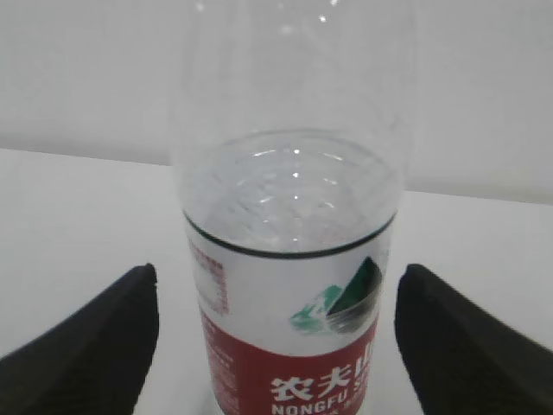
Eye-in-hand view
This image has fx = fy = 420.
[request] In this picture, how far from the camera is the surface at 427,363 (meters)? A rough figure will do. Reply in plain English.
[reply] About 0.09 m from the camera.
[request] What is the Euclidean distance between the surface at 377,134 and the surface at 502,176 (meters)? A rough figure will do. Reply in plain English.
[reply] The distance is about 0.11 m.
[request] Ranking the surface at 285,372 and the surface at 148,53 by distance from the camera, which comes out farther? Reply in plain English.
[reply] The surface at 148,53 lies farther out.
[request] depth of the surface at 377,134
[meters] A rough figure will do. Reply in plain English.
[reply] 0.34 m or so.
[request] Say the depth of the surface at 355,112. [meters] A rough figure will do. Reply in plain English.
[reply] I'd estimate 0.33 m.
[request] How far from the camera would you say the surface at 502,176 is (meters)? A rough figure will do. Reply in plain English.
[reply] It's about 0.34 m away.
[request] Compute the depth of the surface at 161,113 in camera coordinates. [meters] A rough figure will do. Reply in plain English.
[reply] 0.37 m, roughly.
